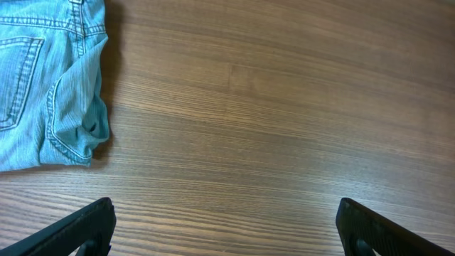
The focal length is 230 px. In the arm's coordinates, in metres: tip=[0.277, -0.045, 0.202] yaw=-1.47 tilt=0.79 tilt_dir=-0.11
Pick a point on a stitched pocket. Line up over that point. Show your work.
Stitched pocket: at (19, 48)
Where the gripper would land: (192, 204)
Gap right in the picture ≈ -0.203 m
Gap up in the picture ≈ 0.162 m
Picture right, in the arm's axes = (cos(yaw), sin(yaw)) = (cos(-1.47), sin(-1.47)) = (0.101, -0.995)
Picture up, in the arm's axes = (-sin(yaw), cos(yaw)) = (0.995, 0.101)
Move = gap right · picture right + gap up · picture up = -0.203 · (0.101, -0.995) + 0.162 · (0.995, 0.101) = (0.141, 0.218) m
New position = tip + move = (0.277, -0.045) + (0.141, 0.218) = (0.418, 0.173) m
Length of the move = √(0.141² + 0.218²) = 0.260 m
Lined up before moving (within 0.02 m)? 0.260 ≥ 0.02, so no
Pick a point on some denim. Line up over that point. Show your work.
Denim: at (54, 128)
Where the gripper would land: (192, 204)
Gap right in the picture ≈ -0.147 m
Gap up in the picture ≈ 0.073 m
Picture right, in the arm's axes = (cos(yaw), sin(yaw)) = (cos(-1.47), sin(-1.47)) = (0.101, -0.995)
Picture up, in the arm's axes = (-sin(yaw), cos(yaw)) = (0.995, 0.101)
Move = gap right · picture right + gap up · picture up = -0.147 · (0.101, -0.995) + 0.073 · (0.995, 0.101) = (0.058, 0.154) m
New position = tip + move = (0.277, -0.045) + (0.058, 0.154) = (0.335, 0.109) m
Length of the move = √(0.058² + 0.154²) = 0.165 m
Lined up before moving (within 0.02 m)? 0.165 ≥ 0.02, so no
